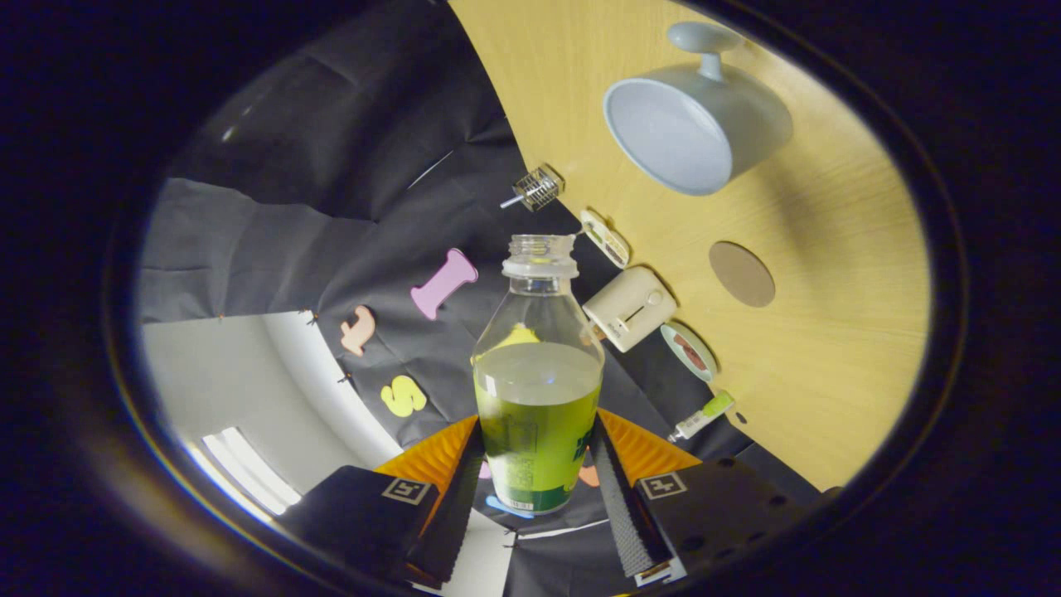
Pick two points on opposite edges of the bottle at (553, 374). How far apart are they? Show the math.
Actual span ≈ 5.6 cm
Edges: (473, 374), (602, 374)
Span in pixels = 602 - 473 = 129 px
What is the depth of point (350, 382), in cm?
110.3
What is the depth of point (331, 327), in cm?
111.1
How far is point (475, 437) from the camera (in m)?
0.120
